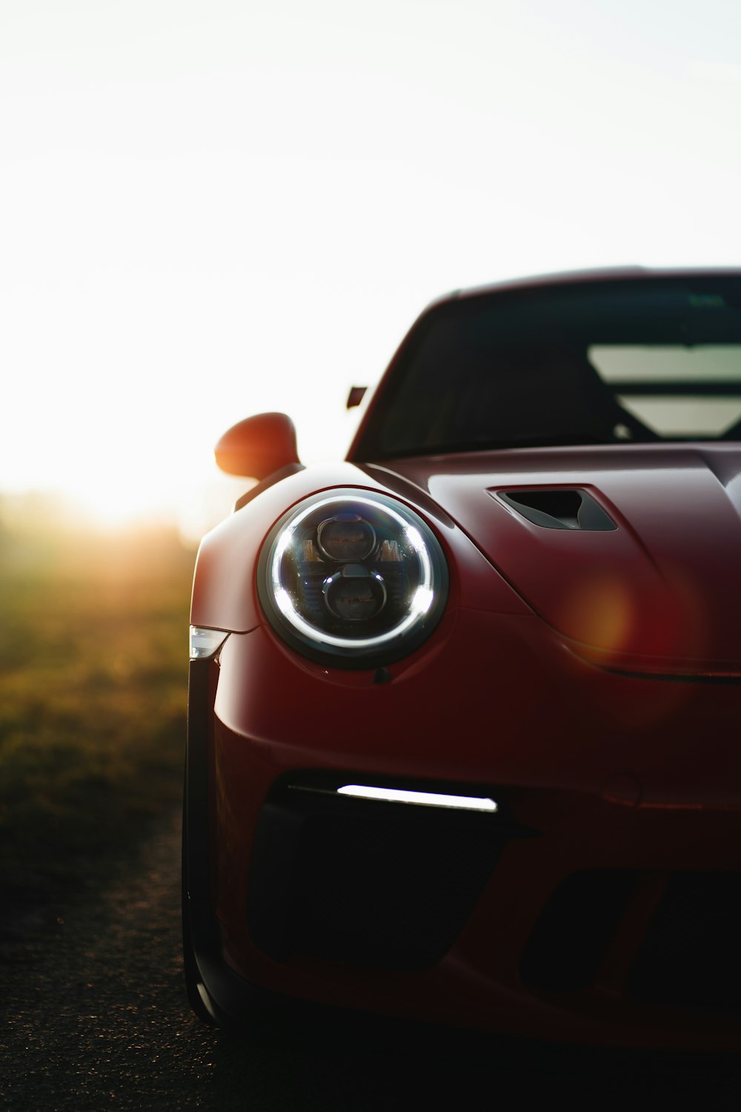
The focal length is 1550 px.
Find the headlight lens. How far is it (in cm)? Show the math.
Location: (353, 580)
Opposite edges: (260, 560), (444, 597)
Size in pixels = sqrt((444 - 260)^2 + (597 - 560)^2) = 188 px
Physical size ≈ 25.2 cm
Depth = focal length * physical size / size in pixels = 1550 * 25.2 / 188 = 207.8 cm
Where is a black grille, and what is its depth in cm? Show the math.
Location: (366, 878)
Opposite edges: (250, 885), (492, 867)
Size in pixels = sqrt((492 - 250)^2 + (885 - 867)^2) = 243 px
Physical size ≈ 30.5 cm
Depth = focal length * physical size / size in pixels = 1550 * 30.5 / 243 = 194.5 cm
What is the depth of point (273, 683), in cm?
199.2
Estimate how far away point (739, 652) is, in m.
1.93
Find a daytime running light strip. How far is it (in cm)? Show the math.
Location: (419, 798)
Opposite edges: (337, 789), (496, 807)
Size in pixels = sqrt((496 - 337)^2 + (807 - 789)^2) = 160 px
Physical size ≈ 19.8 cm
Depth = focal length * physical size / size in pixels = 1550 * 19.8 / 160 = 191.8 cm
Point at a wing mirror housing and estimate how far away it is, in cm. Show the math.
Location: (258, 446)
Opposite edges: (217, 458), (295, 435)
Size in pixels = sqrt((295 - 217)^2 + (458 - 435)^2) = 81 px
Physical size ≈ 14.2 cm
Depth = focal length * physical size / size in pixels = 1550 * 14.2 / 81 = 271.7 cm
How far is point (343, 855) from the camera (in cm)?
194.9
